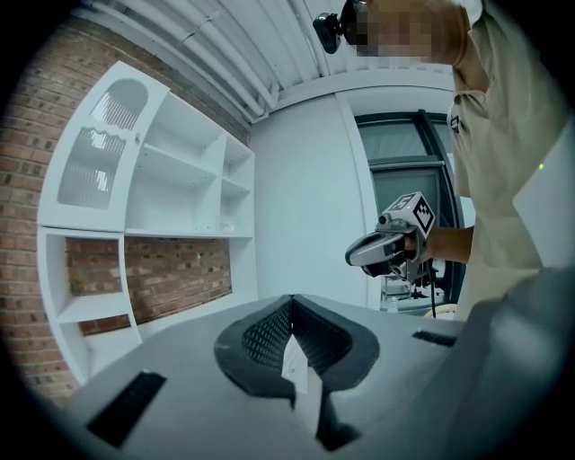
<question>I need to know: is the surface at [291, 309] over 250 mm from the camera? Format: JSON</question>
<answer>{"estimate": false}</answer>
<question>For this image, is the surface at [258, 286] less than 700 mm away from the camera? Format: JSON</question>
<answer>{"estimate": false}</answer>
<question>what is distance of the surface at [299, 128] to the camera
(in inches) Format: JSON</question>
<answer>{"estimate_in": 48.3}</answer>
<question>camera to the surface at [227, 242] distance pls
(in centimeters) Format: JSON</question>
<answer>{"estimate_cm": 109.7}</answer>
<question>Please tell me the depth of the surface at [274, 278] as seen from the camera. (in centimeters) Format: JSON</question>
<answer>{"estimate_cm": 118.0}</answer>
